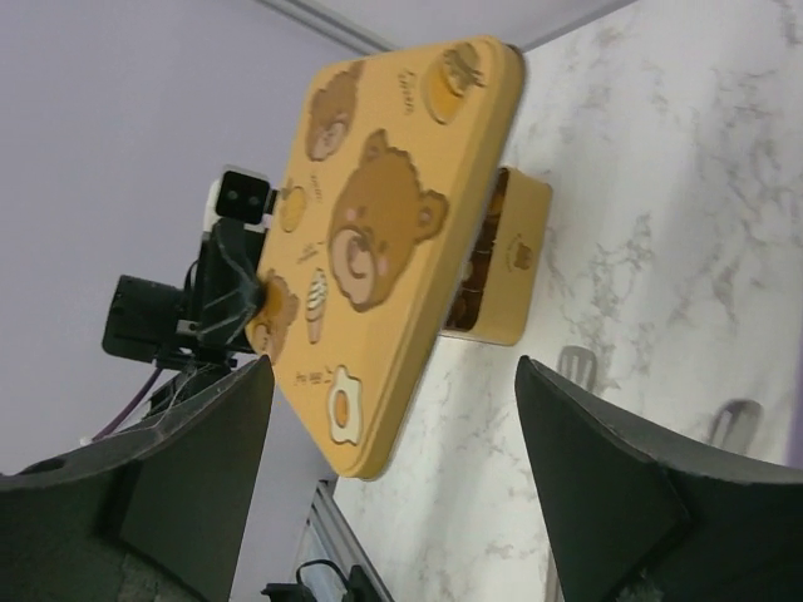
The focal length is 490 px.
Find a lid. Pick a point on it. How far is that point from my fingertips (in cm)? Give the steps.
Where the fingertips would meet: pixel (393, 370), depth ≈ 14.9 cm
Lid: pixel (403, 132), depth ≈ 20.9 cm
Forward = object depth − fingertip depth = 20.9 − 14.9 = 6.0 cm
Right of the fingertips ≈ 0.4 cm
Down from the fingertips ≈ -9.3 cm
Total distance = √(forward² + right² + down²) = √(6.0² + 0.4² + (-9.3)²) = 11.1 cm
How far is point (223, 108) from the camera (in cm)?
71.1
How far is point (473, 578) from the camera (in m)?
0.479
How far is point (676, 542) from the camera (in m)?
0.063
